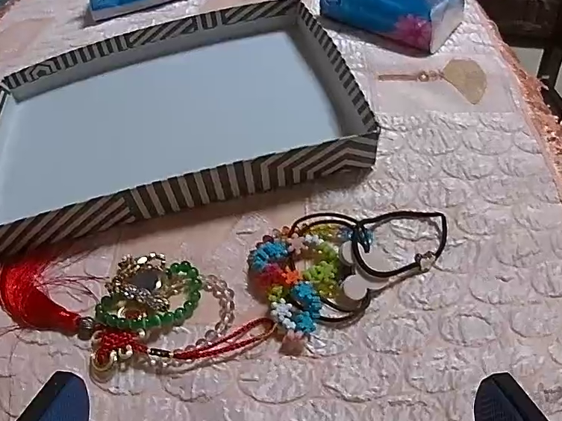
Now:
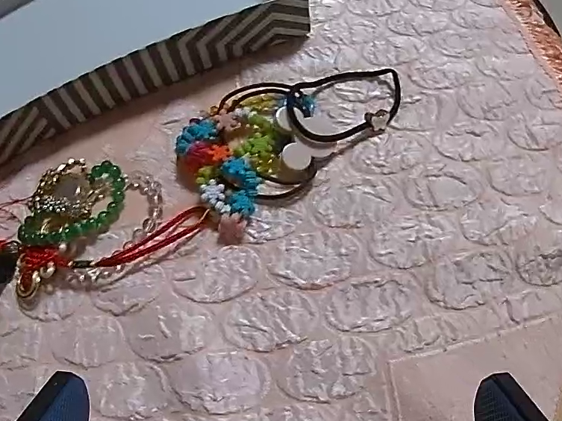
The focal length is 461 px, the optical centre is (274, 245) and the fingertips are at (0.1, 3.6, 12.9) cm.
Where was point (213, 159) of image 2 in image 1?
[285, 281]
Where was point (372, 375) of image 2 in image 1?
out of view
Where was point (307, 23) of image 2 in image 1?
[373, 157]
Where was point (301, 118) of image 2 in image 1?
[362, 253]
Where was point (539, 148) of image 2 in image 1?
[555, 295]
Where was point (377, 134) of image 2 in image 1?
[422, 273]
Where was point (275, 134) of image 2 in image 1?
[338, 263]
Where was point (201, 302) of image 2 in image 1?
[262, 402]
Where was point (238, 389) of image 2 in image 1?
out of view
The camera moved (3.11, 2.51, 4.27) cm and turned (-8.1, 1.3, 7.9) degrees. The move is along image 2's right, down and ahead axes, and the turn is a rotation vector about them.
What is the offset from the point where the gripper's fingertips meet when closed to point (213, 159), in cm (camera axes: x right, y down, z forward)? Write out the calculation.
In image 1: (285, 281)
Lens distortion: small
Corrected for the turn = (285, 281) rotated by (8.1, -1.3, -7.9) degrees = (275, 215)
Parallax in x = 275 - 213 = 62 px
Pixels from centre = 275 - 274 = 1 px
Depth = (focal length * move right - pixels from centre * move ahead) / parallax = (461 * 3.11 - 1 * 4.27) / 62 = (1433.71 - 4.27) / 62 = 1429.44 / 62 = 23.1 cm
Right of the camera = (x - centre x) * depth / focal length = (213 - 274) * 23.1 / 461 = -3.1 cm
Down from the camera = (y - centre y) * depth / focal length = (159 - 245) * 23.1 / 461 = -4.3 cm
From the fingertips = (right, down, depth) - fingertips = (-3.1, -4.3, 23.1) - (0.1, 3.6, 12.9) = (-3.2, -7.9, 10.2) cm
Would closing now pinch that exact spot? no
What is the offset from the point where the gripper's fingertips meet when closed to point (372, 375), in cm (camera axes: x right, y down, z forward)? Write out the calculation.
In image 1: out of view, so can't triangulate
Estimated depth ≈ 18.9 cm
Right of the camera ≈ 4.2 cm
Down from the camera ≈ 5.6 cm
From the fingertips = (right, down, depth) - fingertips = (4.2, 5.6, 18.9) - (0.1, 3.6, 12.9) = (4.1, 2.0, 6.0) cm
Would closing now pinch that exact spot? no
